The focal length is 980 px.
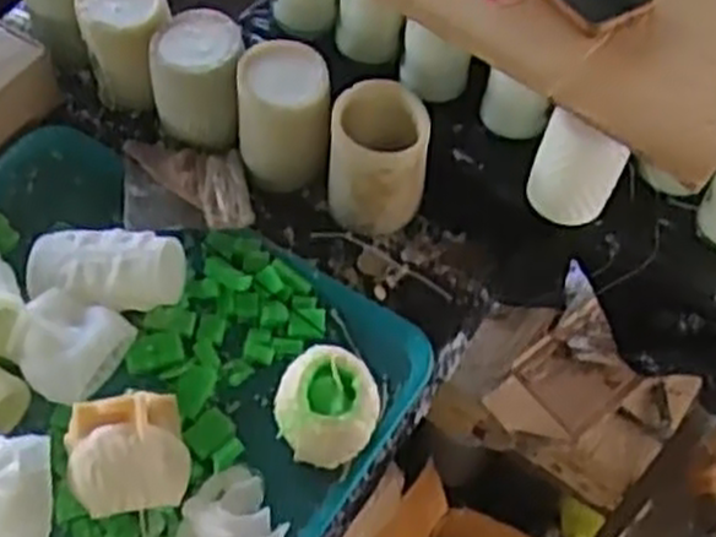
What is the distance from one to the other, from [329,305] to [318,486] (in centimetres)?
15.8

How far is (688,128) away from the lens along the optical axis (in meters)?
0.710

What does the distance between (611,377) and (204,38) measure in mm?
604

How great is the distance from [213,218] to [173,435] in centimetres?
21.3

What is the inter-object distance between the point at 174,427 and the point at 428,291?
256 millimetres

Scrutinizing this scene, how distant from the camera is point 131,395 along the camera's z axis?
70.1 centimetres

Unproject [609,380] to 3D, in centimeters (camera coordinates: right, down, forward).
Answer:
(29.1, 13.0, 113.0)

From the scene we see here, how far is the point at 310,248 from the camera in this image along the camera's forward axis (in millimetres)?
869

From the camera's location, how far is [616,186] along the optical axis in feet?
2.701

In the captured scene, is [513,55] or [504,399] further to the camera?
[504,399]

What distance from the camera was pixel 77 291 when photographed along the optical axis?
774 mm

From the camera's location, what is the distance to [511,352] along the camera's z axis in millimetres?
1184

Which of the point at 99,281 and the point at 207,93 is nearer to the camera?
the point at 99,281

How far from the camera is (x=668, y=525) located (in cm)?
143.1

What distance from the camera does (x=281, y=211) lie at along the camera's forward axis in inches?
35.42

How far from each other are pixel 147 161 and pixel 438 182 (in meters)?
0.264

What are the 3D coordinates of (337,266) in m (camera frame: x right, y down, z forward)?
(-0.018, -0.002, 0.856)

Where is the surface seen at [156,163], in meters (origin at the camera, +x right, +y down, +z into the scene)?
(-0.183, -0.095, 0.886)

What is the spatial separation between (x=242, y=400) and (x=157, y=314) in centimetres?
10.2

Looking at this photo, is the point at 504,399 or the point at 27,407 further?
the point at 504,399

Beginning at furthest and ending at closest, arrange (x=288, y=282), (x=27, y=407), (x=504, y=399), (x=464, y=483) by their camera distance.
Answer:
1. (x=464, y=483)
2. (x=504, y=399)
3. (x=288, y=282)
4. (x=27, y=407)

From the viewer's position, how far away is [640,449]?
1129mm

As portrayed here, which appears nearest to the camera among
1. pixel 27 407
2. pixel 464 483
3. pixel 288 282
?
pixel 27 407
